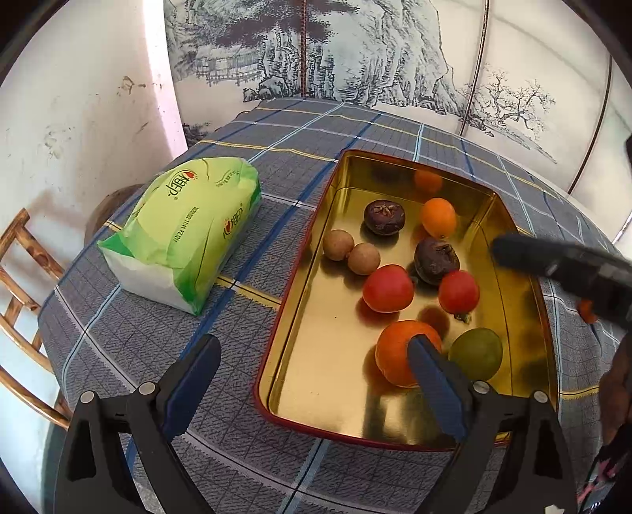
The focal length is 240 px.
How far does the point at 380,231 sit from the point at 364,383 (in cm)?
12.7

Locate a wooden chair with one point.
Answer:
(19, 292)

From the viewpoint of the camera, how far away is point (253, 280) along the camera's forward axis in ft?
0.59

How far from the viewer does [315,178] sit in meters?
0.27

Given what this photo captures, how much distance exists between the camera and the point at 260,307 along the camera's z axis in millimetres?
167

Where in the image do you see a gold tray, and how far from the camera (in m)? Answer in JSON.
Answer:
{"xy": [300, 324], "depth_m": 0.159}

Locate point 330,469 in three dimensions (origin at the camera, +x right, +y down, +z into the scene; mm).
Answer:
(9, 112, 101)

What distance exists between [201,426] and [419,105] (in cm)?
79.7

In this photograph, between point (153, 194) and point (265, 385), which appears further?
point (153, 194)

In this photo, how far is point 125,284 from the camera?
15.5 cm

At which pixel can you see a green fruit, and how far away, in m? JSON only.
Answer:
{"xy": [476, 354], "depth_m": 0.114}

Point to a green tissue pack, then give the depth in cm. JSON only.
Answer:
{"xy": [185, 229], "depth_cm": 13.9}

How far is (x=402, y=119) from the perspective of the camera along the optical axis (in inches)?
18.65

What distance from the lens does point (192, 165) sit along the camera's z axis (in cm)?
16.7

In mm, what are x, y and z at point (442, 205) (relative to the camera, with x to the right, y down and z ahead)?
(117, -58, 196)

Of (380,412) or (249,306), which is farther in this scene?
(249,306)

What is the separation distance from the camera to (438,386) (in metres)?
0.07

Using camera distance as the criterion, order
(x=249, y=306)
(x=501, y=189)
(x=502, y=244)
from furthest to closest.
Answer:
(x=501, y=189)
(x=249, y=306)
(x=502, y=244)

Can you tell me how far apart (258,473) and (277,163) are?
321 mm

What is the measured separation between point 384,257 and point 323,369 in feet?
0.35

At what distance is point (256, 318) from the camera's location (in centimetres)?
16.1
